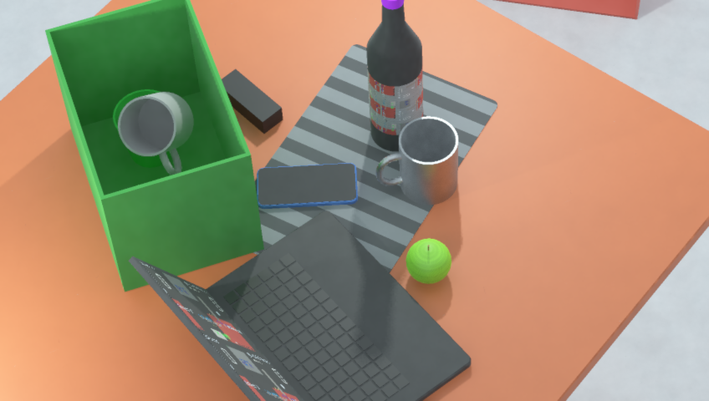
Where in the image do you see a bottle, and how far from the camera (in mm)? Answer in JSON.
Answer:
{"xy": [394, 76], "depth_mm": 2592}

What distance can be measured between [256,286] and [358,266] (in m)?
0.14

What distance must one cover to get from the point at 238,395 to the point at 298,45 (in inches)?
23.49

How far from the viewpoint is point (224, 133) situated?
2.65 meters

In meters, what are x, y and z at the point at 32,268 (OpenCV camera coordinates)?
(-0.445, 0.094, 2.644)

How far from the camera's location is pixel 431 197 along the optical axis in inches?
104.84

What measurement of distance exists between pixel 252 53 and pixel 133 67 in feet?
0.70

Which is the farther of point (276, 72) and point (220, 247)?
point (276, 72)

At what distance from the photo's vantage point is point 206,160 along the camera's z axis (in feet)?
8.97

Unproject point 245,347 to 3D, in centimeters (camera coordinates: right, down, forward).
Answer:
(-14.1, 19.1, 248.4)

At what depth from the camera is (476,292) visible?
259.4 cm

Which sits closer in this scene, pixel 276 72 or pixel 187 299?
pixel 187 299

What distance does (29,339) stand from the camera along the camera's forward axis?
2.58 meters

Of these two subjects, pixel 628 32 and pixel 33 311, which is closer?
pixel 33 311

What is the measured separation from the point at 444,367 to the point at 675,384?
1.02 meters

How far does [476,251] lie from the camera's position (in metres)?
2.63

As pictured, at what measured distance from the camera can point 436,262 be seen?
2.56 metres

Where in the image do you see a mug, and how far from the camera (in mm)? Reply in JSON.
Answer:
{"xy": [425, 161], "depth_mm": 2716}

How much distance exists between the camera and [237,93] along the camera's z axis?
2.77 m
